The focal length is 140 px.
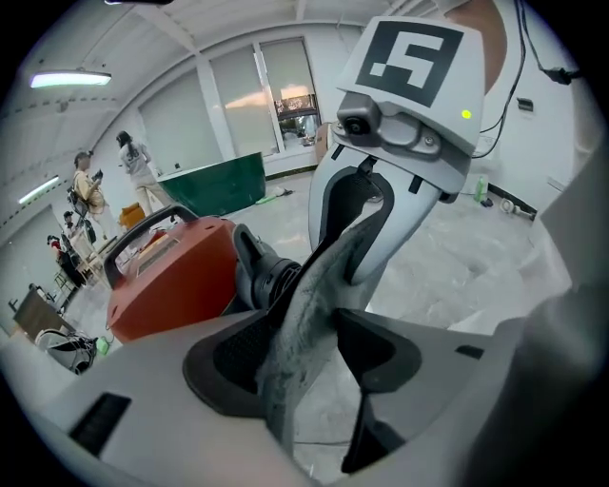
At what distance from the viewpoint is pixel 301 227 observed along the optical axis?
941mm

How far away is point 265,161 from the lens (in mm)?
2364

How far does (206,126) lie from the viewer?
1.864 m

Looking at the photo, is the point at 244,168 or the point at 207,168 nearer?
the point at 207,168

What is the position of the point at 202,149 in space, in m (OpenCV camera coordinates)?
(-1.884, -1.716, 2.078)

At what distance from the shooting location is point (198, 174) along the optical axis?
1.109 metres

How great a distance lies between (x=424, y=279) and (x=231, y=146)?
304.8 centimetres

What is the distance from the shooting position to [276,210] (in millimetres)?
1260

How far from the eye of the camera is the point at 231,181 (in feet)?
4.219

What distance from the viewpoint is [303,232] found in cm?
89.1

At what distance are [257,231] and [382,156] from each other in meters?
1.001

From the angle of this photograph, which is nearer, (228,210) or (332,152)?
(332,152)

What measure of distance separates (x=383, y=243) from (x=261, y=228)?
1013 mm

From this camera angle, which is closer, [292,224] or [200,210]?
[292,224]

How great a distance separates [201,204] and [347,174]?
1.678 m

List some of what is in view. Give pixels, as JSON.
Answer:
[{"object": "grey fuzzy strip", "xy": [305, 333]}]

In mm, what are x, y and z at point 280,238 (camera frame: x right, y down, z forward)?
(-145, -21, 892)

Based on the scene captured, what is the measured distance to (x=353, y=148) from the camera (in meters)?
0.113
